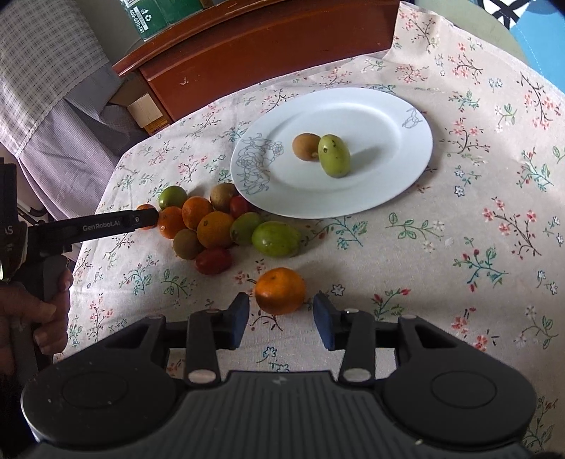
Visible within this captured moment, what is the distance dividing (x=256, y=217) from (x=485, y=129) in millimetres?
262

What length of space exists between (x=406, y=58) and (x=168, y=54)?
1.218 ft

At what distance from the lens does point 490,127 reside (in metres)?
0.197

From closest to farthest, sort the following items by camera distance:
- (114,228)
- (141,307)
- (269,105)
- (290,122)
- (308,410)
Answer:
1. (308,410)
2. (114,228)
3. (141,307)
4. (290,122)
5. (269,105)

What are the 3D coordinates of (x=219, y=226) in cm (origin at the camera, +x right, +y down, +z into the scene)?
(-4.9, -0.9, 21.3)

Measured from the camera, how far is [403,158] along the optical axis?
0.674ft

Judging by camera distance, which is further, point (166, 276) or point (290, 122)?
point (290, 122)

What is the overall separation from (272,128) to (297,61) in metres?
0.162

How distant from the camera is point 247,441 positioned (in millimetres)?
38

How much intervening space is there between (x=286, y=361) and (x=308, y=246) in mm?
88

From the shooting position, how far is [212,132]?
35.7 cm

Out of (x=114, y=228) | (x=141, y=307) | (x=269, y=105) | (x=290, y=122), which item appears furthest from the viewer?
(x=269, y=105)

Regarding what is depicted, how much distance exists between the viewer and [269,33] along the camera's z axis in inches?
11.96

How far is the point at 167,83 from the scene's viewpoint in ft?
1.177

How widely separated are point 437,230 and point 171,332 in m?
0.181

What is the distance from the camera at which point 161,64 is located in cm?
32.6

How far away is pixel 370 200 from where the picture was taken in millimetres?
189

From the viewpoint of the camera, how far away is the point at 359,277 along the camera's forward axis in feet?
0.568

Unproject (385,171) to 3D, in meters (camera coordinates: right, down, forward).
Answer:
(0.091, -0.057, 0.207)

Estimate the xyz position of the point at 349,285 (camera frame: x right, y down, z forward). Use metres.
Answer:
(0.048, 0.033, 0.173)

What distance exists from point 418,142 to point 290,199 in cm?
13.0

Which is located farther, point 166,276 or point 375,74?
point 375,74
